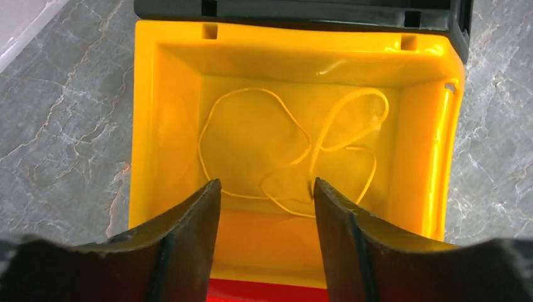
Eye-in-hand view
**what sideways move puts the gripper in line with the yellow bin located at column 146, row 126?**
5.6 cm left

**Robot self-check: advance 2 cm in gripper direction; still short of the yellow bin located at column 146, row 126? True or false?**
false

